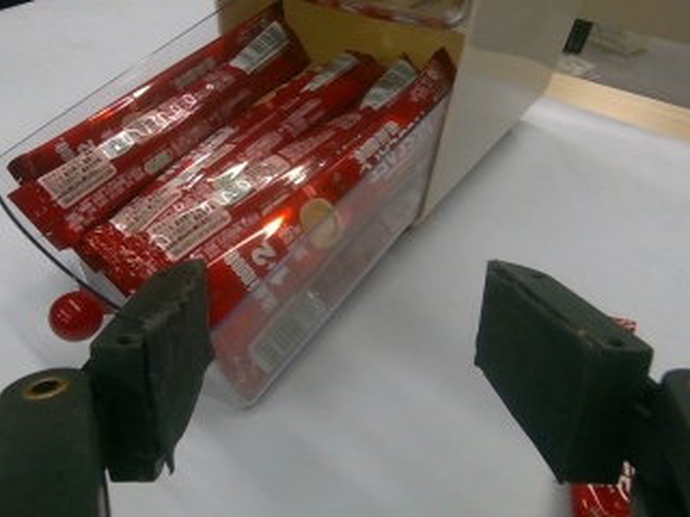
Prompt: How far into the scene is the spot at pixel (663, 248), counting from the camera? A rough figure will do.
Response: About 0.24 meters.

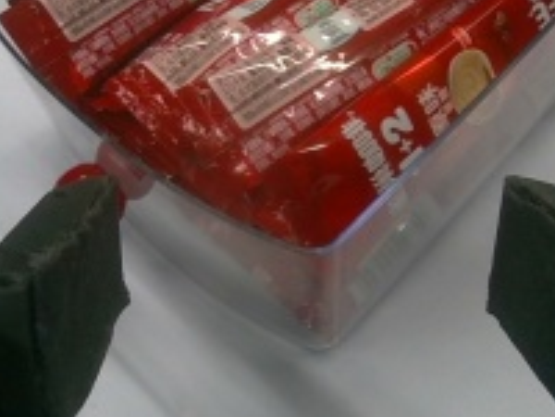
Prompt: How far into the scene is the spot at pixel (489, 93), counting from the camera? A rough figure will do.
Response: About 0.13 meters.

